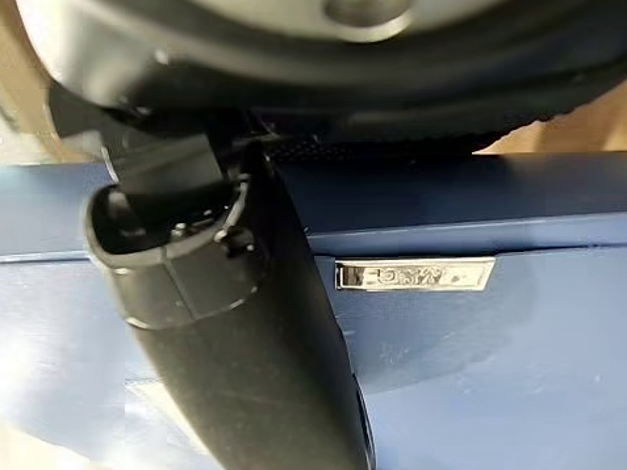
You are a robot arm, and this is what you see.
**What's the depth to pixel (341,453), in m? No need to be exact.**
The depth is 0.08 m.

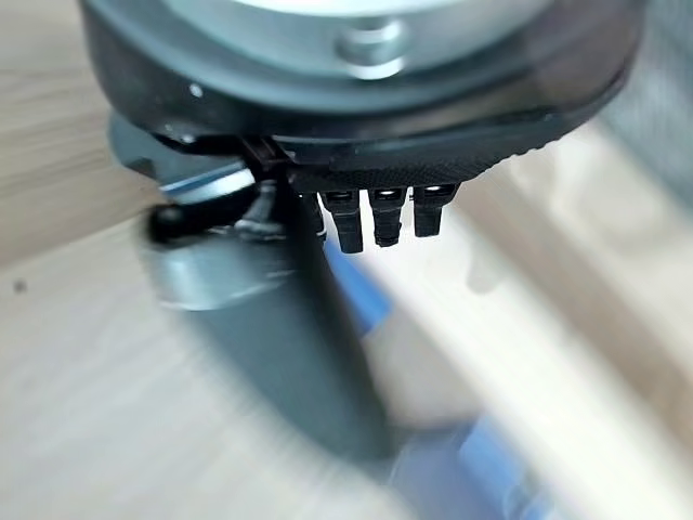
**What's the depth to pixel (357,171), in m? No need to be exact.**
The depth is 0.07 m.

